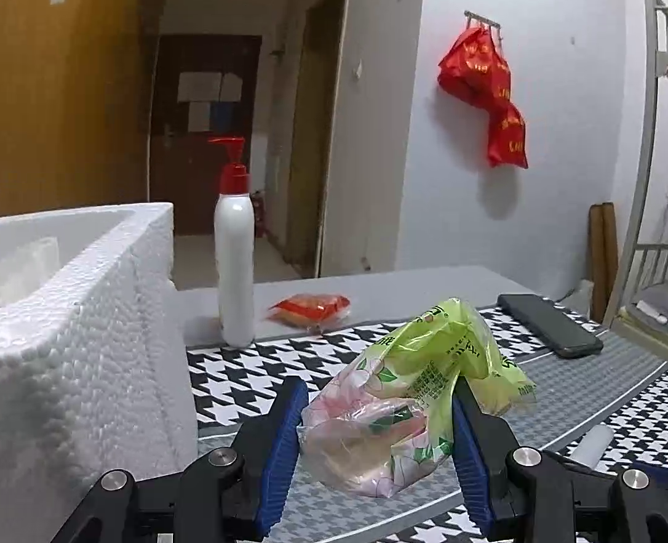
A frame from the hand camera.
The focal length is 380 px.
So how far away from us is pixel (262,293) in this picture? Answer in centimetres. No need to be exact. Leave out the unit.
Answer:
50
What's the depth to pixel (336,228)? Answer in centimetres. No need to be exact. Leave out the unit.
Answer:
206
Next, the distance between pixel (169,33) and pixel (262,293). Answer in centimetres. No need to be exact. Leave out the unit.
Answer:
376
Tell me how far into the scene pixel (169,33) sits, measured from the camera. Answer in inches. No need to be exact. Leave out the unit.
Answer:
116
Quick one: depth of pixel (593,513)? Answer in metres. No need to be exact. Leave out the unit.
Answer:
0.05
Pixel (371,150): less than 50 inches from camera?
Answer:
no
